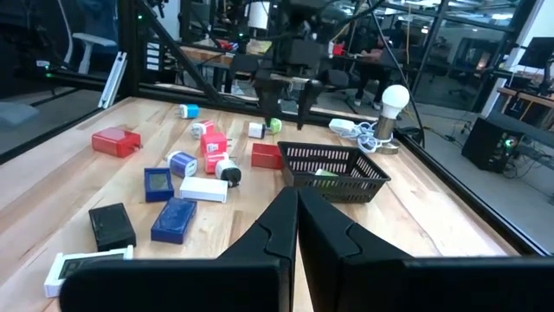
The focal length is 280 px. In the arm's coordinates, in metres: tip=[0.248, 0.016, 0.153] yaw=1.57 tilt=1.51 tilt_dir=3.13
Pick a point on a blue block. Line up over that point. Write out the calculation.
Blue block: pixel (168, 230)
Going straight down, the gripper lands: below the picture
Error right in the picture ~ -0.108 m
Error up in the picture ~ 0.149 m
Picture right, in the arm's axes = (cos(yaw), sin(yaw)) = (cos(1.57), sin(1.57)) = (0.001, 1.000)
Picture up, in the arm's axes = (-sin(yaw), cos(yaw)) = (-1.000, 0.001)
Move = error right * picture right + error up * picture up = -0.108 * (0.001, 1.000) + 0.149 * (-1.000, 0.001) = (-0.149, -0.108) m
Goal = tip + move = (0.248, 0.016) + (-0.149, -0.108) = (0.099, -0.092) m
Length of the move = sqrt((-0.149)**2 + (-0.108)**2) = 0.184 m
Lined up before moving (within 0.02 m)? 0.184 >= 0.02, so no
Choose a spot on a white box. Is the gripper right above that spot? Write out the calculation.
White box: pixel (201, 189)
Going straight down, the gripper lands: below the picture
Error right in the picture ~ -0.094 m
Error up in the picture ~ 0.237 m
Picture right, in the arm's axes = (cos(yaw), sin(yaw)) = (cos(1.57), sin(1.57)) = (0.001, 1.000)
Picture up, in the arm's axes = (-sin(yaw), cos(yaw)) = (-1.000, 0.001)
Move = error right * picture right + error up * picture up = -0.094 * (0.001, 1.000) + 0.237 * (-1.000, 0.001) = (-0.237, -0.094) m
Goal = tip + move = (0.248, 0.016) + (-0.237, -0.094) = (0.011, -0.078) m
Length of the move = sqrt((-0.237)**2 + (-0.094)**2) = 0.255 m
Lined up (within 0.02 m)? 0.255 >= 0.02, so no
